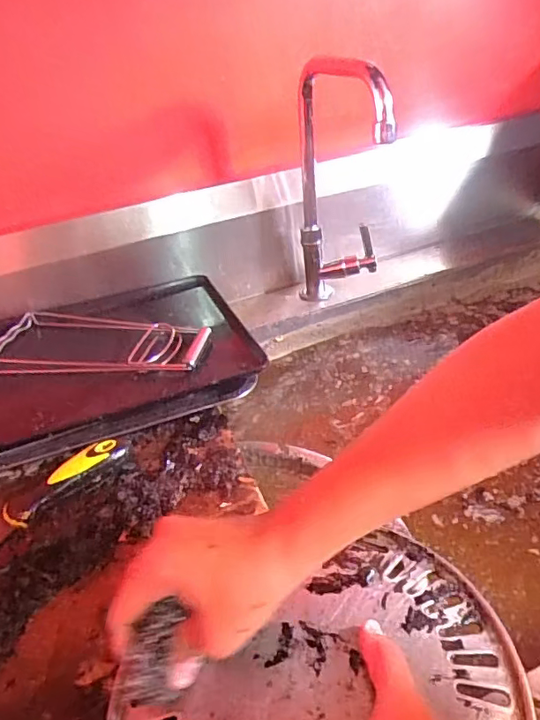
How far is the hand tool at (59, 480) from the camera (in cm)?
46.0
